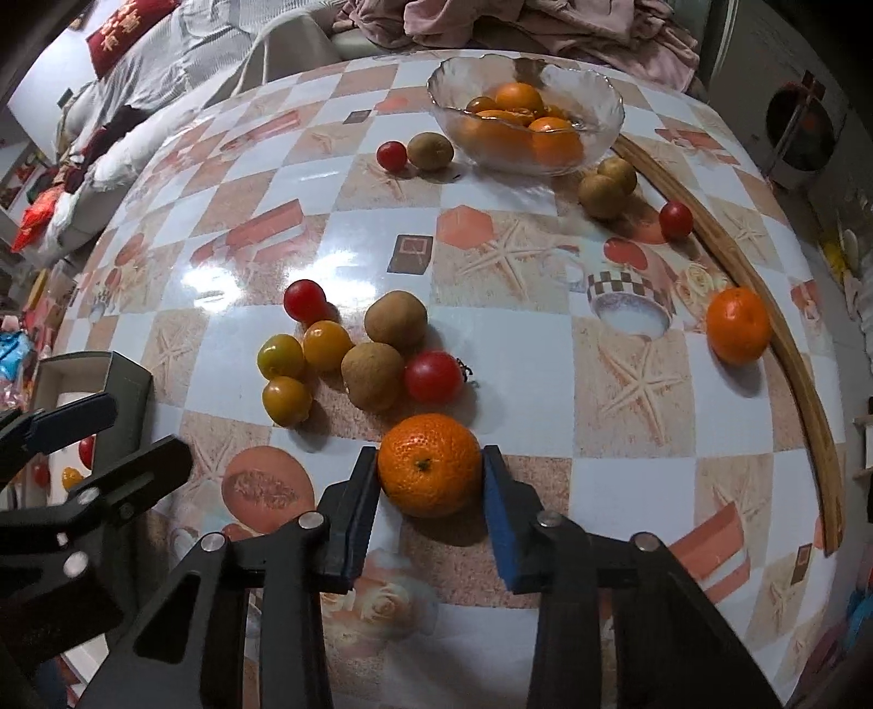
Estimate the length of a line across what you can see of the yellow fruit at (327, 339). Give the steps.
Physical size ~ 2.1 cm
Edge pixels: (312, 366), (338, 323)
Size in the image = sqrt((338 - 312)**2 + (366 - 323)**2) = 50 px
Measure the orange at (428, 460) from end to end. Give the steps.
Physical size ~ 3.5 cm
Edge pixels: (426, 414), (432, 517)
Size in the image = sqrt((432 - 426)**2 + (517 - 414)**2) = 103 px
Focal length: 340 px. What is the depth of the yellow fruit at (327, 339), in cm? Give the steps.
Distance from the camera = focal length * physical size / size in the image = 340 * 2.1 / 50 = 14.3 cm
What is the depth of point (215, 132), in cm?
27.2
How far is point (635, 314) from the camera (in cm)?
14.0
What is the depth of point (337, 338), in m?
0.14
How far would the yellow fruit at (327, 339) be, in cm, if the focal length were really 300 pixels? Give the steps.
Distance from the camera = focal length * physical size / size in the image = 300 * 2.1 / 50 = 12.6 cm
